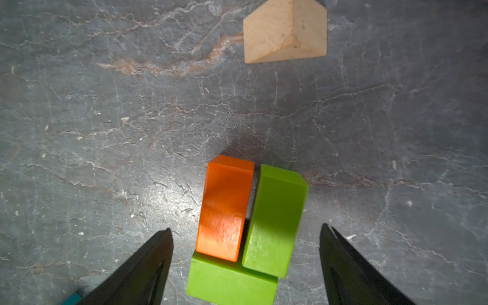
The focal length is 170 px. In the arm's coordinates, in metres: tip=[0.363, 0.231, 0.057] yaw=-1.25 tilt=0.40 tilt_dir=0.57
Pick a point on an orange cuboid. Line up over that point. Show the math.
Orange cuboid: at (224, 209)
Going straight down, the gripper lands at: (250, 240)
Offset right in the image ≈ -0.016 m
Offset up in the image ≈ 0.016 m
Image right, in the arm's axes = (cos(yaw), sin(yaw)) = (cos(-1.25), sin(-1.25)) = (0.315, -0.949)
Image up, in the arm's axes = (-sin(yaw), cos(yaw)) = (0.949, 0.315)
Move = offset right * image right + offset up * image up = -0.016 * (0.315, -0.949) + 0.016 * (0.949, 0.315) = (0.010, 0.020) m
Target = tip + move = (0.363, 0.231) + (0.010, 0.020) = (0.373, 0.251) m
Distance to move = sqrt(0.010^2 + 0.020^2) = 0.022 m
Already lined up (within 0.02 m)? 0.022 >= 0.02, so no
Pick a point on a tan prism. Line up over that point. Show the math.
Tan prism: at (285, 32)
Going straight down, the gripper lands at: (250, 240)
Offset right in the image ≈ 0.019 m
Offset up in the image ≈ 0.114 m
Image right, in the arm's axes = (cos(yaw), sin(yaw)) = (cos(-1.25), sin(-1.25)) = (0.315, -0.949)
Image up, in the arm's axes = (-sin(yaw), cos(yaw)) = (0.949, 0.315)
Move = offset right * image right + offset up * image up = 0.019 * (0.315, -0.949) + 0.114 * (0.949, 0.315) = (0.114, 0.018) m
Target = tip + move = (0.363, 0.231) + (0.114, 0.018) = (0.477, 0.249) m
Distance to move = sqrt(0.114^2 + 0.018^2) = 0.115 m
Already lined up (within 0.02 m)? 0.115 >= 0.02, so no
